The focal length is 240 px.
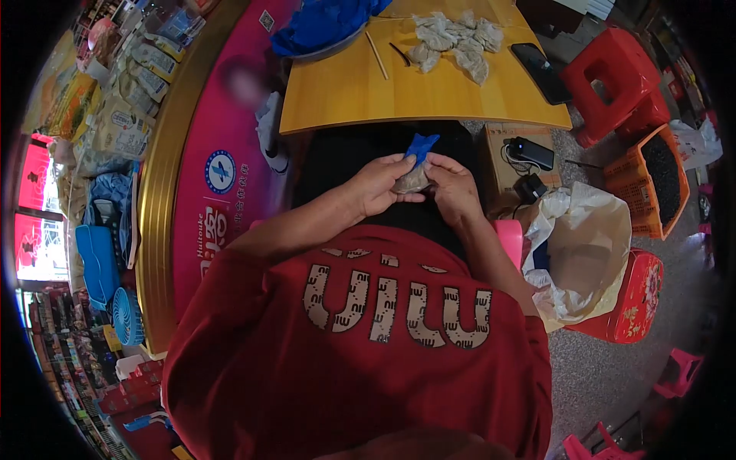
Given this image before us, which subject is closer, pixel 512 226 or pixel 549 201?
pixel 512 226

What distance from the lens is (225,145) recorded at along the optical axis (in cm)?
41.3

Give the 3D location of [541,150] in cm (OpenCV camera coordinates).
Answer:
(57.8, -23.4, 61.9)

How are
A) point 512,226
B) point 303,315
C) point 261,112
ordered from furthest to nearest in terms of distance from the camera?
point 261,112
point 512,226
point 303,315

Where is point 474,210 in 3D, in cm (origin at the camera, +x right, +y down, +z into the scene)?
(13.5, -1.1, 28.6)

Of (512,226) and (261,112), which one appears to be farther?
(261,112)

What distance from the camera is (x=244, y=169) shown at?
0.480 meters

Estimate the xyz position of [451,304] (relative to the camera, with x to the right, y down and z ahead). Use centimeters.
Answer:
(6.8, 7.2, 18.1)

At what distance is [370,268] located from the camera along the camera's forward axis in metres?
0.198

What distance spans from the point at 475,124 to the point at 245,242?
914mm

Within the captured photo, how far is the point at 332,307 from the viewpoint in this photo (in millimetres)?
164

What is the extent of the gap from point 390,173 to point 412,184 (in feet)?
0.120

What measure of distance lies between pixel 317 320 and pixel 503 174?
71.3 cm

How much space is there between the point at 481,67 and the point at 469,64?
0.082 ft

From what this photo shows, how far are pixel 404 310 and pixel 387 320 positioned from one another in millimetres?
17

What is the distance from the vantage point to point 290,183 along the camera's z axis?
67.5 cm

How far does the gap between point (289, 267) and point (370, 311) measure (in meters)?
0.080

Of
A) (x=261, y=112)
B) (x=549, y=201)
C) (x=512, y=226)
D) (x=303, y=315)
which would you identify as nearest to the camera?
(x=303, y=315)

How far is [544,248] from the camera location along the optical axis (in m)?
0.749

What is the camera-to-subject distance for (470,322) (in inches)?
6.75

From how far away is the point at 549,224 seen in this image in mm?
403

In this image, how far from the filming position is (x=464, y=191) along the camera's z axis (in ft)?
0.944
